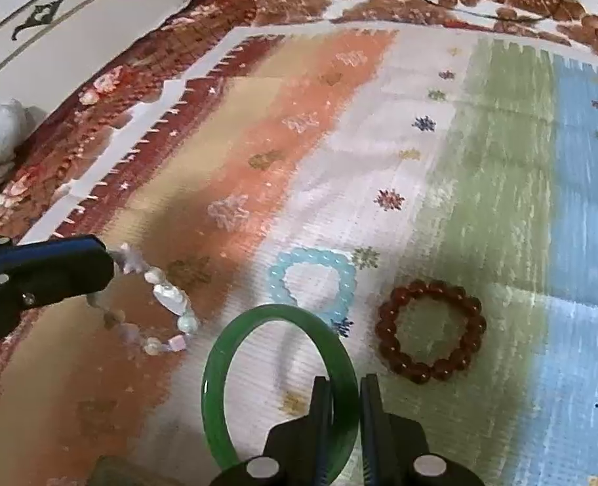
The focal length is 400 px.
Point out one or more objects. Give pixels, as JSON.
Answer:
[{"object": "green bangle", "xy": [217, 383]}, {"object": "pale beaded bracelet", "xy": [164, 303]}]

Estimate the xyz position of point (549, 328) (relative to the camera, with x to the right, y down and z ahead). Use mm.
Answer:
(161, 52, 219)

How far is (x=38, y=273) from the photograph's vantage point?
0.13 m

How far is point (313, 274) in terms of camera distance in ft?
0.95

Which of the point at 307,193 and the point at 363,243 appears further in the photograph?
the point at 307,193

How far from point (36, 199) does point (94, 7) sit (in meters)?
0.56

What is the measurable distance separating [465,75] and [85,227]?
1.518 ft

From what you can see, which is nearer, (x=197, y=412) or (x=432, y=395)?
(x=432, y=395)

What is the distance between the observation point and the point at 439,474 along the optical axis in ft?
0.22

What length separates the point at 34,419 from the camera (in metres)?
0.26

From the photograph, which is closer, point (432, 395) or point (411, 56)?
point (432, 395)

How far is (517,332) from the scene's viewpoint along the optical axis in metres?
0.23

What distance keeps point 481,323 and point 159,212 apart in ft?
1.00

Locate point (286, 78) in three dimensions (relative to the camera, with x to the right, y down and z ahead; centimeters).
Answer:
(-2.1, -21.4, 49.3)

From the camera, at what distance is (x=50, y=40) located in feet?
2.17

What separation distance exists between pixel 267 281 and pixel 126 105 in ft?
1.46

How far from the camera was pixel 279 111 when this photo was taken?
442 millimetres

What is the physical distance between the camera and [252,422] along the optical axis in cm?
23.0
